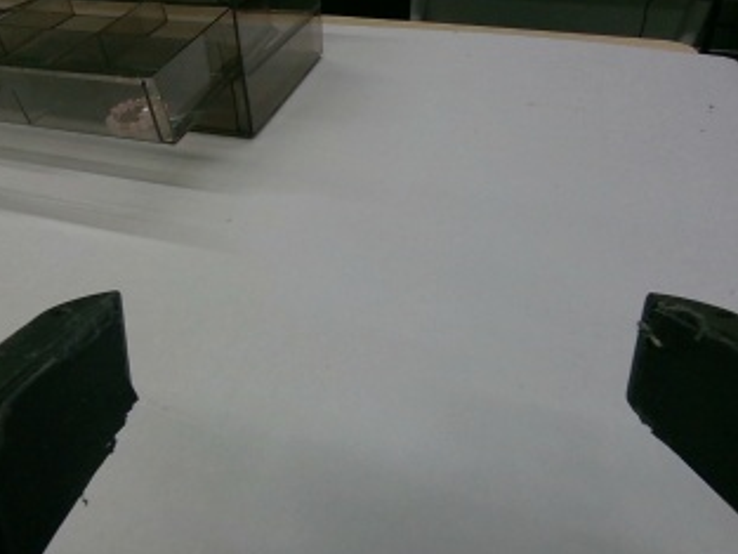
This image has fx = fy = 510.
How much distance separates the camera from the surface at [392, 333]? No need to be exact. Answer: 0.18 m
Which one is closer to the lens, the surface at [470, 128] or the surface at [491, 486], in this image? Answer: the surface at [491, 486]
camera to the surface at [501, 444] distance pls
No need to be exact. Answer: 0.15 m
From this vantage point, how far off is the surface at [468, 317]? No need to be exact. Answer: 0.19 m
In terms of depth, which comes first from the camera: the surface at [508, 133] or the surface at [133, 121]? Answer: the surface at [133, 121]
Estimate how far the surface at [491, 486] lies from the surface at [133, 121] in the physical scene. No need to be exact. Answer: 0.20 m
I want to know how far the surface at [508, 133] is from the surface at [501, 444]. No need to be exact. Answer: 0.20 m
